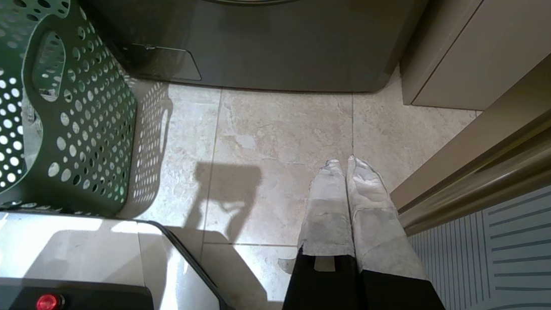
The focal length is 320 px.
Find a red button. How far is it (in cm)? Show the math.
Position in the image: (49, 302)
Edge pixels: (35, 304), (60, 304)
Apparent size = 60 - 35 = 25 px
Actual size ≈ 3.2 cm
Distance = focal length × actual size / apparent size = 320 × 3.2 / 25 = 41.0 cm
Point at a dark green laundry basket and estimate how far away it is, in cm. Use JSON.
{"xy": [65, 117], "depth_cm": 49.5}
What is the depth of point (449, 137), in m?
0.843
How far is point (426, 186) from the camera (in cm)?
41.7
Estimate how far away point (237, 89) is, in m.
0.830
